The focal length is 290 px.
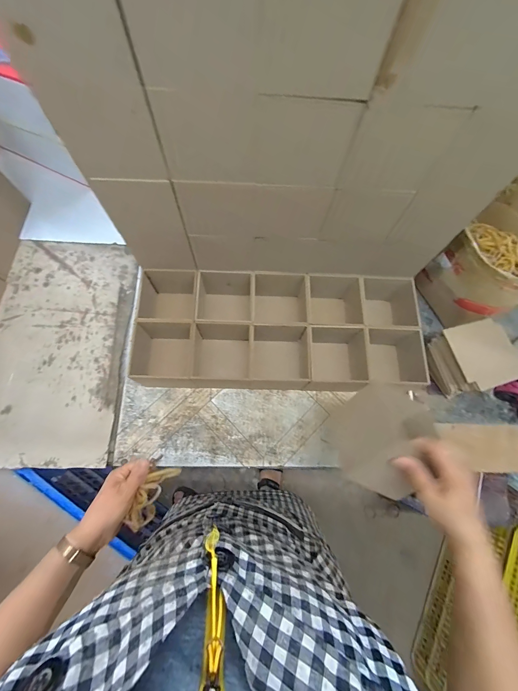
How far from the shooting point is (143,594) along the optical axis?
22.1 centimetres

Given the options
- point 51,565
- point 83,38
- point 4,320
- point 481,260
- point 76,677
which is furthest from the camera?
point 4,320

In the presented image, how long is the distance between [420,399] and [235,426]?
1.311ft

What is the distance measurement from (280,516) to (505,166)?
0.572m

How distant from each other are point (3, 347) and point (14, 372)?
0.076 m

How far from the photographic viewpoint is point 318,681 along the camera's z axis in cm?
18.3

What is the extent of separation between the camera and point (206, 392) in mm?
636

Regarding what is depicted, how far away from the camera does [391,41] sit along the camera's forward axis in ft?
0.826

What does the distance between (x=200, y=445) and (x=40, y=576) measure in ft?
0.983

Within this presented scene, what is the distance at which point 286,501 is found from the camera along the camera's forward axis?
2.203 feet

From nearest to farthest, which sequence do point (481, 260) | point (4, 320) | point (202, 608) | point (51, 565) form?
1. point (202, 608)
2. point (51, 565)
3. point (481, 260)
4. point (4, 320)

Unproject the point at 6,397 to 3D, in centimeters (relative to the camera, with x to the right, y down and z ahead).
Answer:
(-52.8, 10.8, 61.4)

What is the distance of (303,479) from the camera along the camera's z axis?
1.353 metres

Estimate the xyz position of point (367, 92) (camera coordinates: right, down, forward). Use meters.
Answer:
(0.106, -0.247, 0.287)

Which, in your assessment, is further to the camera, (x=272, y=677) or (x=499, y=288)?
(x=499, y=288)

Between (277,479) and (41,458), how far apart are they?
84.3cm

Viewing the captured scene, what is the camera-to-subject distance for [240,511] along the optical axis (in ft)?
1.487

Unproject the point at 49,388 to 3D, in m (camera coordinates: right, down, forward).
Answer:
(-0.451, 0.092, 0.631)

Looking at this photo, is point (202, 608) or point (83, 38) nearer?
point (202, 608)

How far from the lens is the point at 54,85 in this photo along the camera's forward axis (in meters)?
0.312

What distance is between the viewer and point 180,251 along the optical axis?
1.847ft

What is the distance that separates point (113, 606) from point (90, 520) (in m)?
0.203

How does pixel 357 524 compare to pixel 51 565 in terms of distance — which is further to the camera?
pixel 357 524
